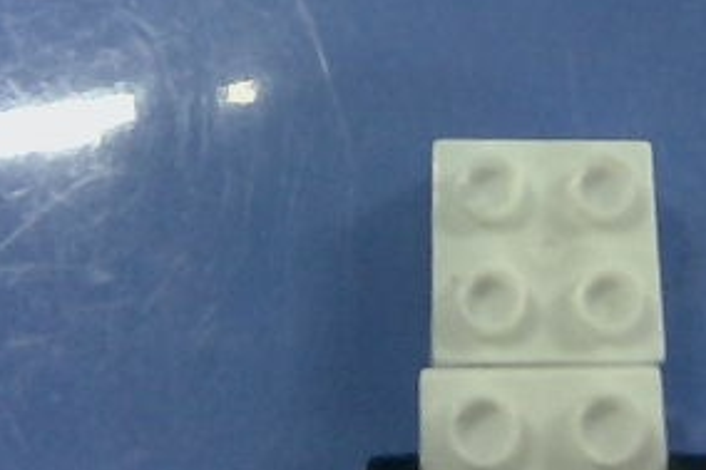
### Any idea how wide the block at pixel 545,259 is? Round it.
3 cm or so.

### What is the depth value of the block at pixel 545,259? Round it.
It's roughly 16 cm from the lens.

